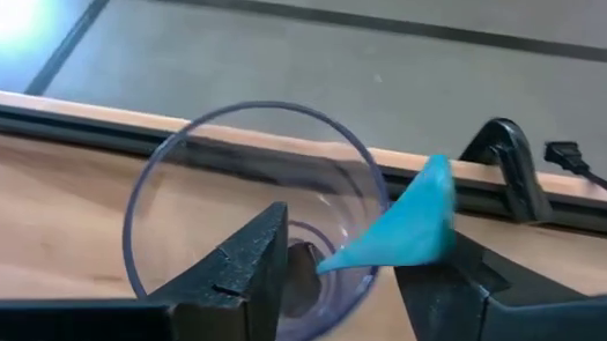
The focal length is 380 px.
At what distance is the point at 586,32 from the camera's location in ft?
4.691

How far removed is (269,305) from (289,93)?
4.391 ft

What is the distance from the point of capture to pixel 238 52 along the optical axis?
148.6cm

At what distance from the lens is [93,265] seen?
271mm

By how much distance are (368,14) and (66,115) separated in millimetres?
1441

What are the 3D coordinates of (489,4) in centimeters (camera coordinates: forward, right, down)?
(153.2, 77.8, -69.5)

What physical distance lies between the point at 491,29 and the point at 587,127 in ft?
1.703

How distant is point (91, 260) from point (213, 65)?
1293mm

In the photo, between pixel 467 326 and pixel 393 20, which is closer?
pixel 467 326

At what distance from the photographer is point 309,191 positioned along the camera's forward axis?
285 millimetres

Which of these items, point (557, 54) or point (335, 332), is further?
point (557, 54)

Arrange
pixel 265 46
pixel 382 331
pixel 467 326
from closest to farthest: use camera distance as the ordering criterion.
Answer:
pixel 467 326 → pixel 382 331 → pixel 265 46

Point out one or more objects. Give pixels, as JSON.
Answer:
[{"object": "teal handle", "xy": [406, 229]}]

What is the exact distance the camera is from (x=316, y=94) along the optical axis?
1370 millimetres

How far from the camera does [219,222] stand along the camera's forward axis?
11.02 inches

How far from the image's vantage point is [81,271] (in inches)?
10.61

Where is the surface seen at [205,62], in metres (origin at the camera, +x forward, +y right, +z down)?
(1.470, -0.380, -0.418)

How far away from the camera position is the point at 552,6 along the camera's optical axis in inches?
59.22
